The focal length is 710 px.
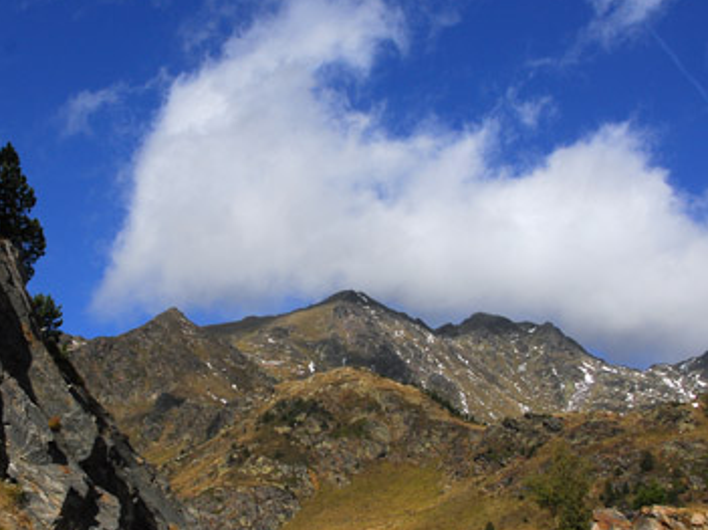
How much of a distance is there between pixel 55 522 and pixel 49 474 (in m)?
1.85

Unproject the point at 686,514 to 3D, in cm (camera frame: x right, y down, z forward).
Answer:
(1546, 1176, 3486)

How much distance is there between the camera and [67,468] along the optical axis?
19.9 metres

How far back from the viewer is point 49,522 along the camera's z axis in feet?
56.7

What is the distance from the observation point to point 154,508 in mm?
28457

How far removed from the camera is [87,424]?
24715 mm

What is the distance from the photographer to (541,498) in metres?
79.8

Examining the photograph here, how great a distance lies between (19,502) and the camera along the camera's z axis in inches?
667

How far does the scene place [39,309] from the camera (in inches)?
1732

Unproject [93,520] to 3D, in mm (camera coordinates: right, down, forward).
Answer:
(-7544, 7425, 19797)

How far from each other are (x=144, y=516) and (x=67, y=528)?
908 cm

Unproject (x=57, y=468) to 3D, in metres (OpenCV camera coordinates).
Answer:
(-8.46, 5.81, 19.41)

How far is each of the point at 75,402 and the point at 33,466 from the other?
6.80m

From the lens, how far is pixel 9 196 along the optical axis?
41586 millimetres

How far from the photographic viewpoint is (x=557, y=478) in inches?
3162
